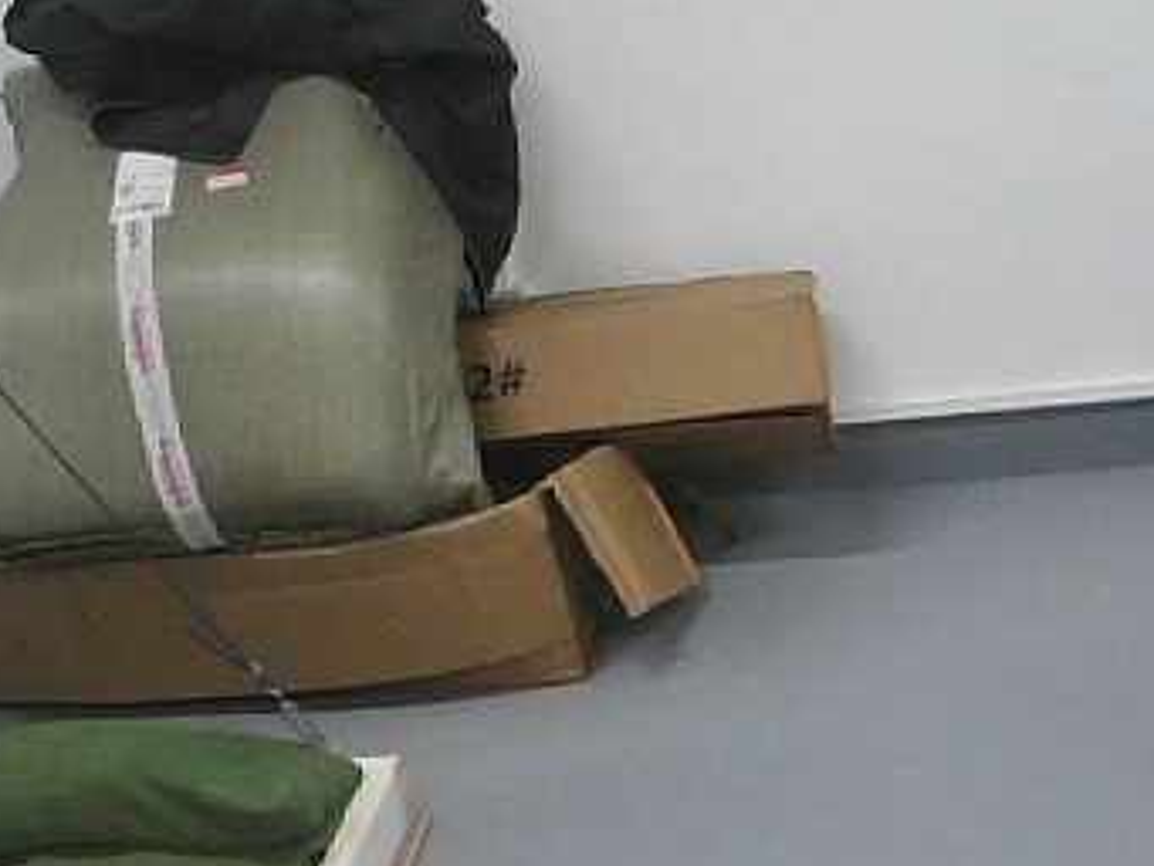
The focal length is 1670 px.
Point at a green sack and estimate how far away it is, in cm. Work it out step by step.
Position in the image: (59, 786)
Edge pixels: (106, 720), (109, 849)
Size in the image = √((109 - 106)² + (849 - 720)²) = 129 px
Physical size ≈ 13.3 cm
Depth = focal length · physical size / size in the image = 1670 · 13.3 / 129 = 172.2 cm
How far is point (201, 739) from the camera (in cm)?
171.7
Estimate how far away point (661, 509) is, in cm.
226.0
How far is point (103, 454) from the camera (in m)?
1.943
